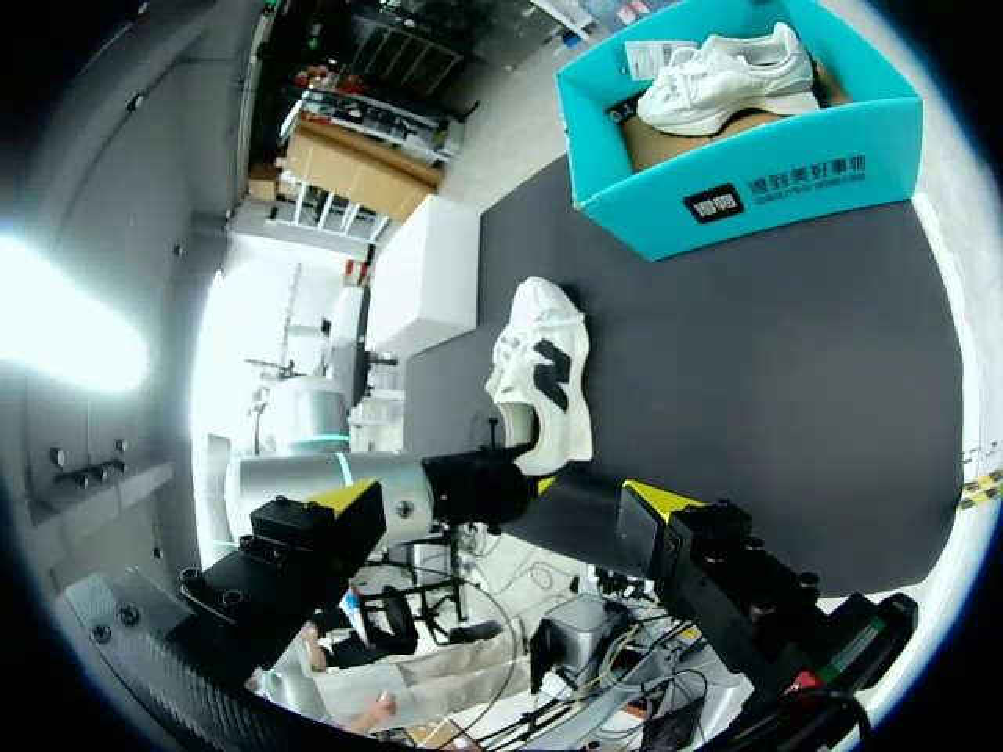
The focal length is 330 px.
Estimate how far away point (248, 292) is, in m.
3.621
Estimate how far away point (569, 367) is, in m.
0.441
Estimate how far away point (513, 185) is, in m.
2.040
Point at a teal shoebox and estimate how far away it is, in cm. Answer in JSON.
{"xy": [674, 195], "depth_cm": 25.0}
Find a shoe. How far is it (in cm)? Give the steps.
Location: (541, 351)
Edges: (534, 277), (541, 475)
Span in pixels = sqrt((541 - 534)^2 + (475 - 277)^2) = 198 px
Actual span ≈ 27.7 cm
Distance from the camera = focal length * actual span / span in pixels = 330 * 27.7 / 198 = 46.2 cm
